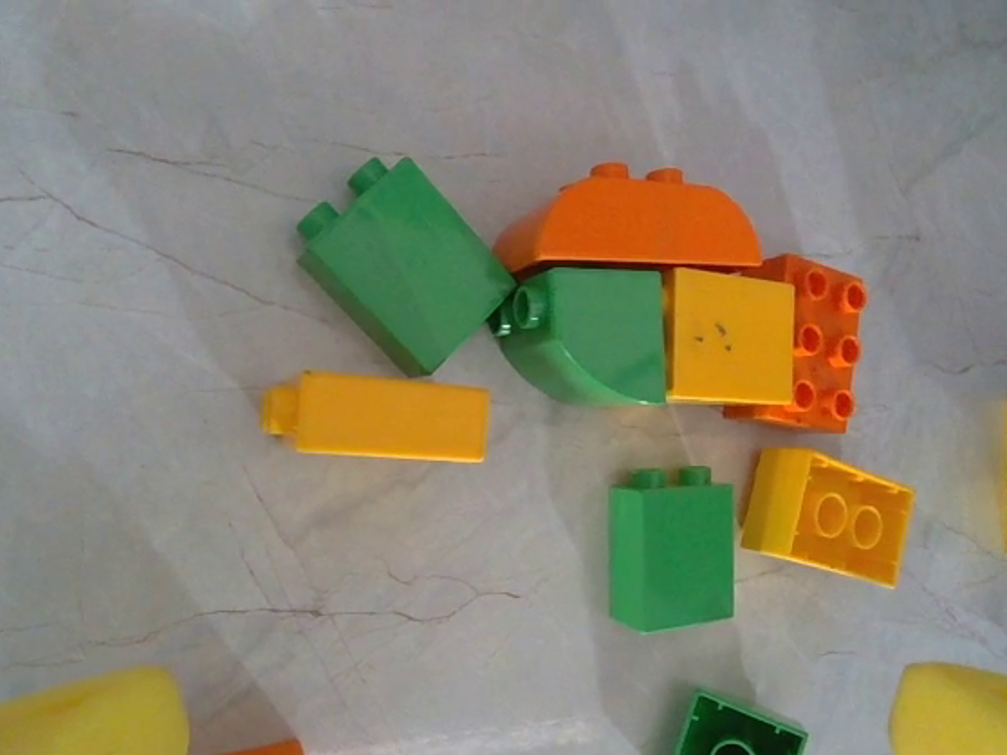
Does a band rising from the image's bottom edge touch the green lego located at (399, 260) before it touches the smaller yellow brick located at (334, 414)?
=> no
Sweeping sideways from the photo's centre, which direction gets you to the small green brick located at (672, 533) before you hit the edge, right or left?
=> right
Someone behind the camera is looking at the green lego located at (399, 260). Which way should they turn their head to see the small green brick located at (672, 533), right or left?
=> right
